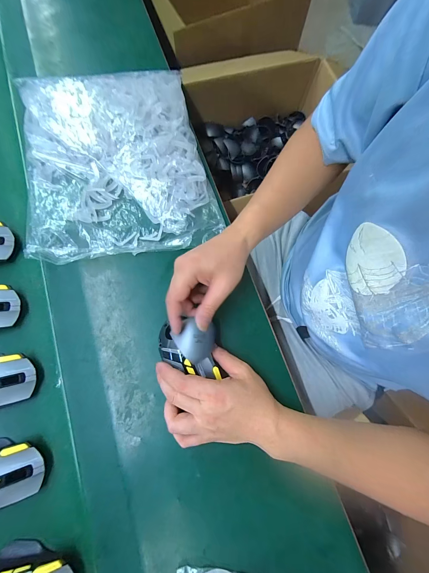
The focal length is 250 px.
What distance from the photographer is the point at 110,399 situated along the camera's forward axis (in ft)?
1.101

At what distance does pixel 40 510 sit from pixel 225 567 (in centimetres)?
23.5

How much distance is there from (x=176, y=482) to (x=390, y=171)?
422 millimetres

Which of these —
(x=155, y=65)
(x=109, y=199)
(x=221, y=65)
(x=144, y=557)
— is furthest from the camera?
(x=221, y=65)

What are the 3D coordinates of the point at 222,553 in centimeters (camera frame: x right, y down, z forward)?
(0.9, 32.1, 29.8)

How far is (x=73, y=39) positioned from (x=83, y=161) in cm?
37.2

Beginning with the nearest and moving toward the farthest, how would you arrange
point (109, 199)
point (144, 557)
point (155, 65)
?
point (144, 557) → point (109, 199) → point (155, 65)

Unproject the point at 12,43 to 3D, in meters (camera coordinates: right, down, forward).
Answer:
(-0.437, -0.524, 0.536)

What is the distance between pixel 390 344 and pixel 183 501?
0.311 metres

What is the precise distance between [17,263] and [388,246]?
0.496 meters

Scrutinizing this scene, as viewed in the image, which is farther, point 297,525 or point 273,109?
point 273,109

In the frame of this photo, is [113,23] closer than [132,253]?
No

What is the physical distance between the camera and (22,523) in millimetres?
301

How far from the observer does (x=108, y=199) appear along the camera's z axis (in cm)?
41.4

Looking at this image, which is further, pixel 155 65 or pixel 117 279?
pixel 155 65

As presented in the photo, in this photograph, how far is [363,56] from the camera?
0.243 meters

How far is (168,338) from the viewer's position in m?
0.331

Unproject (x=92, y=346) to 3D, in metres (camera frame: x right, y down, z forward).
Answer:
(-0.173, 0.084, 0.351)

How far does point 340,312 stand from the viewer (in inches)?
13.44

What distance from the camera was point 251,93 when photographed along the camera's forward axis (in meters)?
0.693

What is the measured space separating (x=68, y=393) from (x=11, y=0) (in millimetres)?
865

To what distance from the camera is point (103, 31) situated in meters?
0.564

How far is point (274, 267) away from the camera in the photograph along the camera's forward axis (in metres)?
0.497
